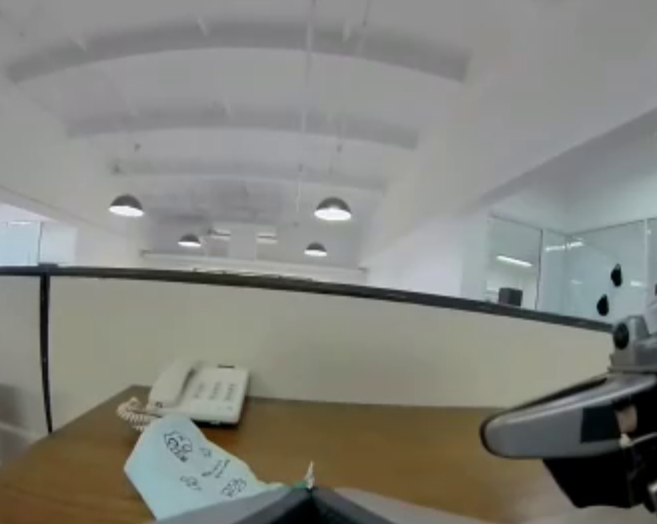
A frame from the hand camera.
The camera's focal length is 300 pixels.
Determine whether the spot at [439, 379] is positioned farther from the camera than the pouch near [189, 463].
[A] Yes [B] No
A
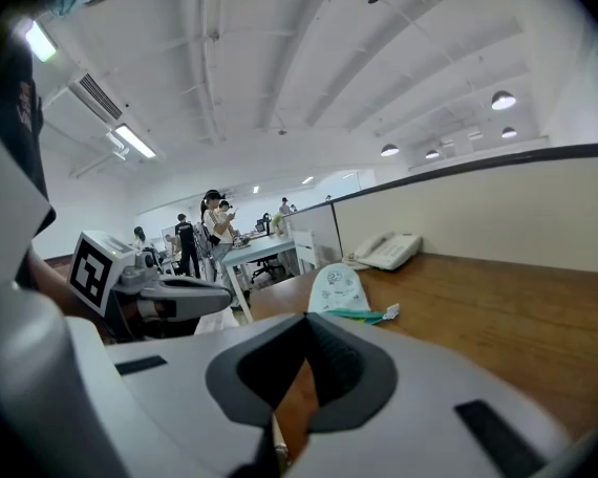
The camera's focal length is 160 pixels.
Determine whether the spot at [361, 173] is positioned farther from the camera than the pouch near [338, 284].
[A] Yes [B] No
A
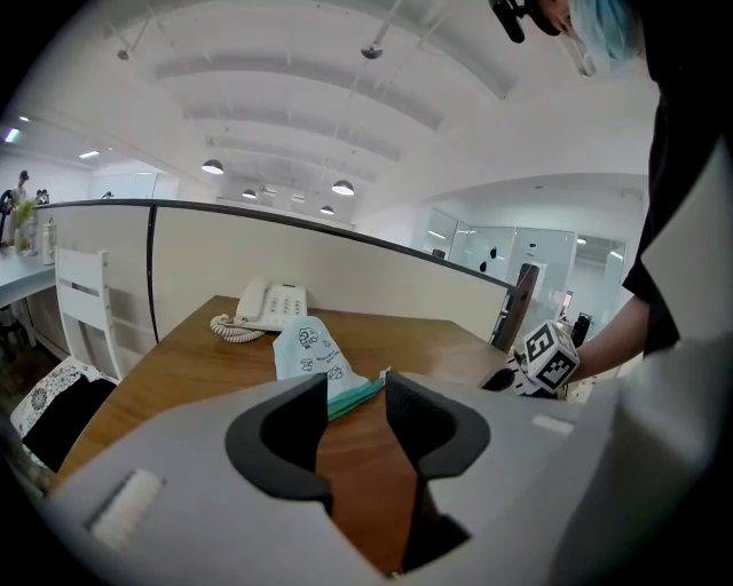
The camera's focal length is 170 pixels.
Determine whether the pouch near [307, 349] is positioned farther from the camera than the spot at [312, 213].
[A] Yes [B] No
B
